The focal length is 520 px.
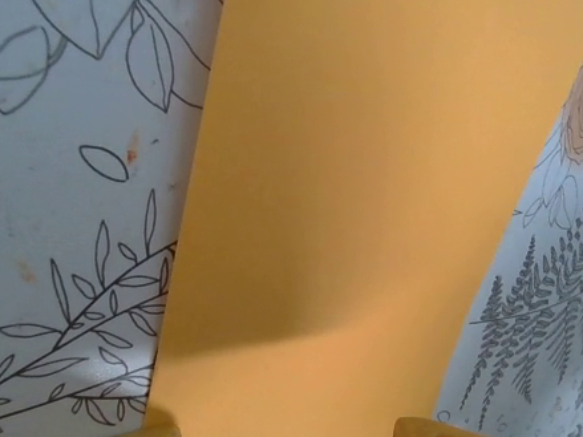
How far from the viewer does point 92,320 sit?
2.86 inches

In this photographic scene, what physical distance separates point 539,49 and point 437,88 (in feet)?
0.132

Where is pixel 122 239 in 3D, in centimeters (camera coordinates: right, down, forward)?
(-2.3, 0.3, 7.2)

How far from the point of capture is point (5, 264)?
6.3 centimetres

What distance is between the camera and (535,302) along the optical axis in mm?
184

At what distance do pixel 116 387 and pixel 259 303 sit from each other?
0.028 metres

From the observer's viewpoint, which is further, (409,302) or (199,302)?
(409,302)

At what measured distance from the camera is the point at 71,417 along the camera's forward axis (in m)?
0.075

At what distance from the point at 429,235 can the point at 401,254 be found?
0.010 metres

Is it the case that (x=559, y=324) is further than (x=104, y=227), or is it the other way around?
(x=559, y=324)

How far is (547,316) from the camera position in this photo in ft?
0.647

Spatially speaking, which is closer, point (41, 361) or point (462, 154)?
point (41, 361)

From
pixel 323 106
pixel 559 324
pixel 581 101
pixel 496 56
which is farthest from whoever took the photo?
pixel 559 324

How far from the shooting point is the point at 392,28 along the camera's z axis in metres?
0.092

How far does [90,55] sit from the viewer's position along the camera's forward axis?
6.2cm

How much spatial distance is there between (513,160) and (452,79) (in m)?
0.041

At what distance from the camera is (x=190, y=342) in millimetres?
85

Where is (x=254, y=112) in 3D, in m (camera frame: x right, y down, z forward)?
(-0.006, -0.016, 0.079)

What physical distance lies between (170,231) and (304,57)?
0.110 ft

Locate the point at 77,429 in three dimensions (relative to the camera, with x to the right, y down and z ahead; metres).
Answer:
(-0.033, 0.032, 0.076)

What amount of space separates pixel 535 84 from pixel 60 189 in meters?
0.115

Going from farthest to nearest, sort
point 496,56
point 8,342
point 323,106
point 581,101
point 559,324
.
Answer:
point 559,324 → point 581,101 → point 496,56 → point 323,106 → point 8,342

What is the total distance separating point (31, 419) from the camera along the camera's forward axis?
7.1 centimetres
